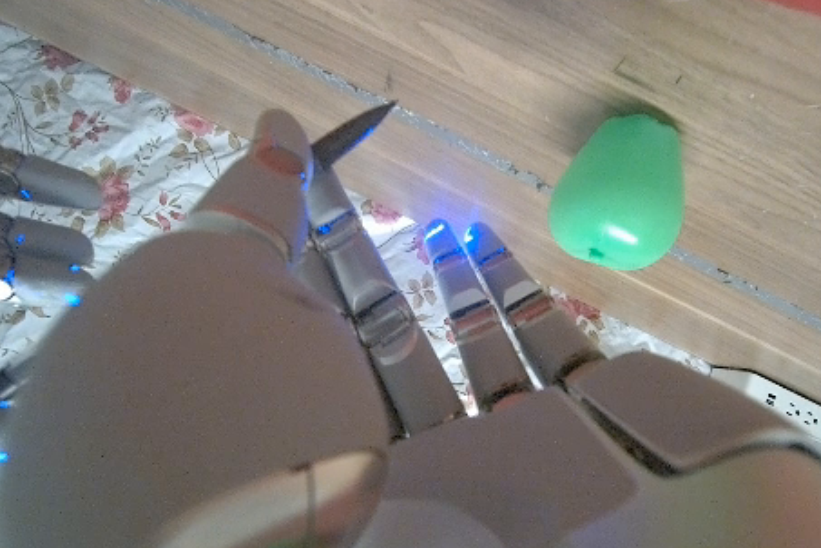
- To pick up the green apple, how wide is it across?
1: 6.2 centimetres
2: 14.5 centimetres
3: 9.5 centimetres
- 1
